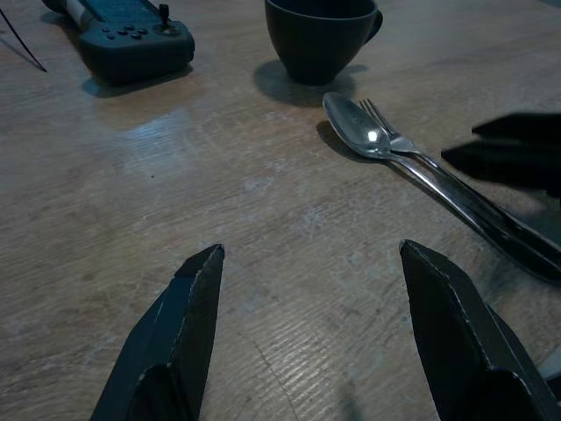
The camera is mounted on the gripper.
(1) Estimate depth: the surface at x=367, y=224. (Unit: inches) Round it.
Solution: 9in
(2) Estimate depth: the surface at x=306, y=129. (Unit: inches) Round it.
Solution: 11in
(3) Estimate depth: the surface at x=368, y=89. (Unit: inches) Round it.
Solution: 13in
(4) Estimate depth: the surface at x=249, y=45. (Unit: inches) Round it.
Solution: 14in
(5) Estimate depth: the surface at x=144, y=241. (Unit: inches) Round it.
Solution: 8in
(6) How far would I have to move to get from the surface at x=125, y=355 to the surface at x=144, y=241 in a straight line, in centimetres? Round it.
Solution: 13cm
